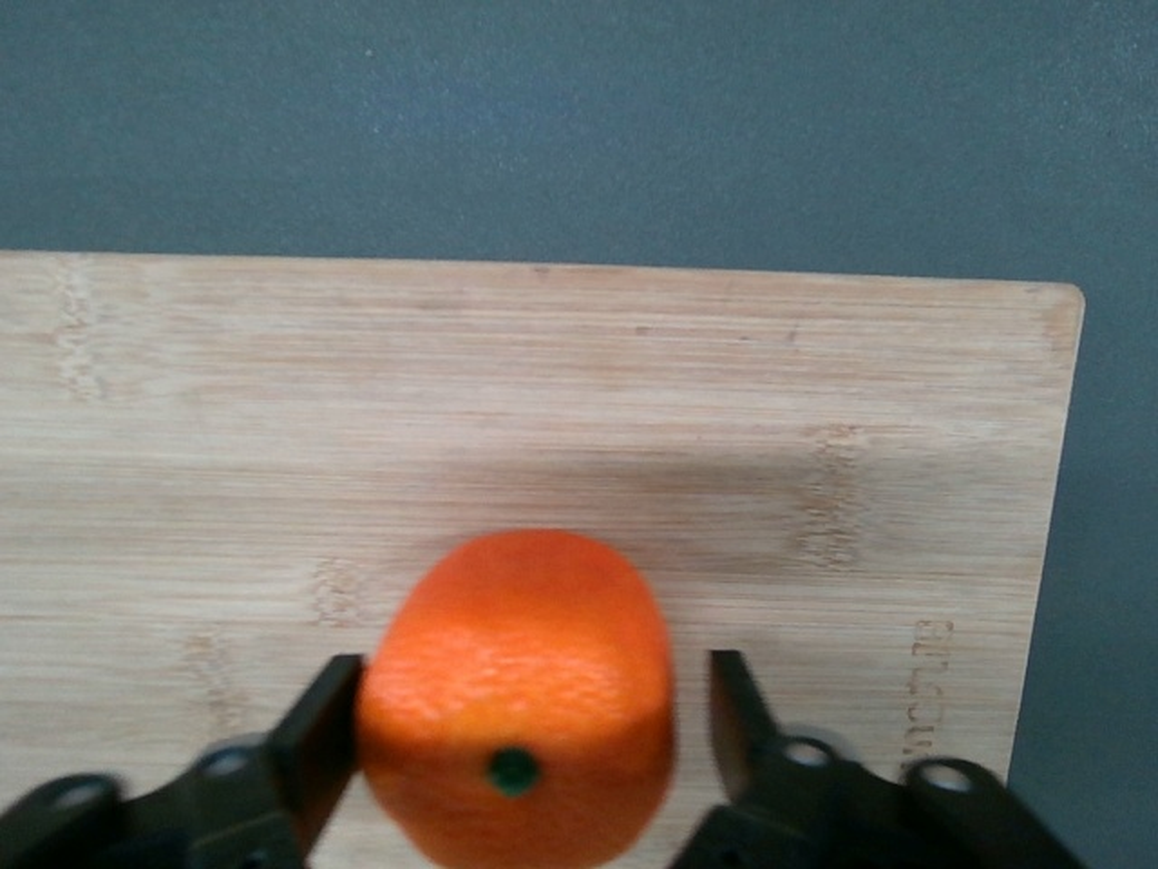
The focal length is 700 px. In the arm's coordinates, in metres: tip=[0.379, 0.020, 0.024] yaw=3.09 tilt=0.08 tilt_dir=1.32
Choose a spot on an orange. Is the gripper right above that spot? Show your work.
Orange: pixel (516, 710)
Going straight down, the gripper lands at: (540, 707)
Gap right in the picture ~ 0.000 m
Gap up in the picture ~ 0.024 m
Picture right, in the arm's axes = (cos(yaw), sin(yaw)) = (cos(3.09), sin(3.09)) = (-0.999, 0.052)
Picture up, in the arm's axes = (-sin(yaw), cos(yaw)) = (-0.052, -0.999)
Move = gap right * picture right + gap up * picture up = 0.000 * (-0.999, 0.052) + 0.024 * (-0.052, -0.999) = (-0.001, -0.024) m
Goal = tip + move = (0.379, 0.020) + (-0.001, -0.024) = (0.378, -0.004) m
Distance to move = sqrt((-0.001)**2 + (-0.024)**2) = 0.024 m
Lined up (within 0.02 m)? 0.024 >= 0.02, so no
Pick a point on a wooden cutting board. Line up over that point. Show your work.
Wooden cutting board: pixel (246, 444)
Going straight down, the gripper lands at: (540, 707)
Gap right in the picture ~ -0.071 m
Gap up in the picture ~ 0.060 m
Picture right, in the arm's axes = (cos(yaw), sin(yaw)) = (cos(3.09), sin(3.09)) = (-0.999, 0.052)
Picture up, in the arm's axes = (-sin(yaw), cos(yaw)) = (-0.052, -0.999)
Move = gap right * picture right + gap up * picture up = -0.071 * (-0.999, 0.052) + 0.060 * (-0.052, -0.999) = (0.068, -0.064) m
Goal = tip + move = (0.379, 0.020) + (0.068, -0.064) = (0.447, -0.044) m
Distance to move = sqrt(0.068**2 + (-0.064)**2) = 0.093 m
Already lined up (within 0.02 m)? 0.093 >= 0.02, so no
